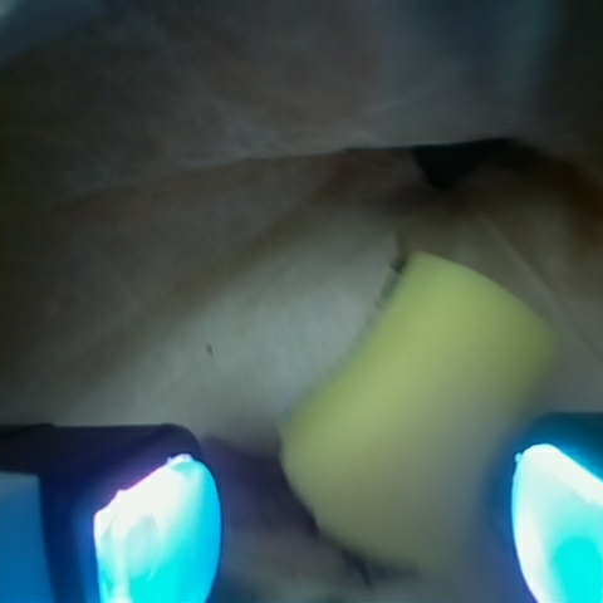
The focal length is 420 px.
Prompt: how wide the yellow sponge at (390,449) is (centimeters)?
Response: 3.3

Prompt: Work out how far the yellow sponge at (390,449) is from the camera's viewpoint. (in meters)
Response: 0.074

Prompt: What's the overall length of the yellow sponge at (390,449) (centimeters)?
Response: 5.5

